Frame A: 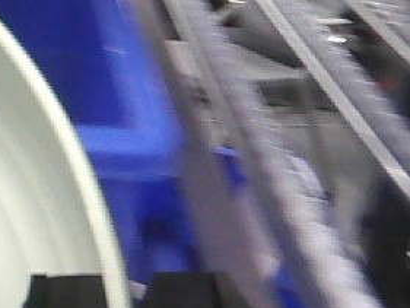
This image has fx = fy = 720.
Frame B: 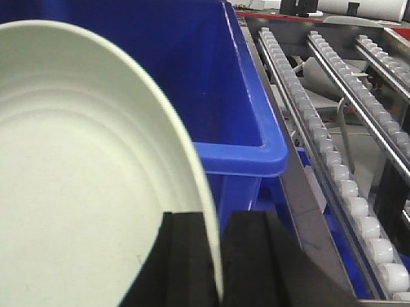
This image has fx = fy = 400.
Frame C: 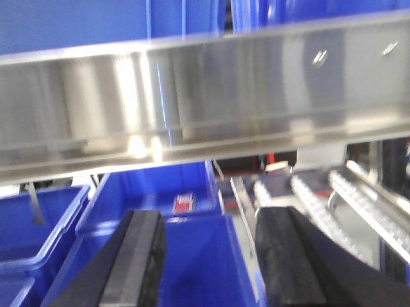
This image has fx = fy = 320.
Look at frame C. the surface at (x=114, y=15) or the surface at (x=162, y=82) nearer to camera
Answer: The surface at (x=162, y=82) sits closer.
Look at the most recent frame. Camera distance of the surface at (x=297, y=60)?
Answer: 25.2 cm from the camera.
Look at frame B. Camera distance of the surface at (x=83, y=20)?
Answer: I'd say 66.2 cm.
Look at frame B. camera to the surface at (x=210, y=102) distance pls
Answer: 69.6 cm.
